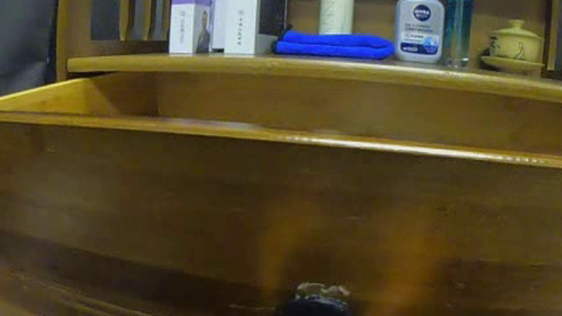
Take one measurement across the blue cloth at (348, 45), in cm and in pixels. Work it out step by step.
Real size ~ 13.5 cm
Endpoints: (277, 41), (393, 49)
Apparent size = sqrt((393 - 277)**2 + (49 - 41)**2) = 116 px
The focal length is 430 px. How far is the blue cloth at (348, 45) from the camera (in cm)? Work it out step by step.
Distance = focal length * real size / apparent size = 430 * 13.5 / 116 = 50.0 cm
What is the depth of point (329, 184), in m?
0.132
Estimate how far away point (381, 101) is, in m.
0.391
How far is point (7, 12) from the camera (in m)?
0.647
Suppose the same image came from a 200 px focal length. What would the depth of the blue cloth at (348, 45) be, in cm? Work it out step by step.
Distance = focal length * real size / apparent size = 200 * 13.5 / 116 = 23.3 cm
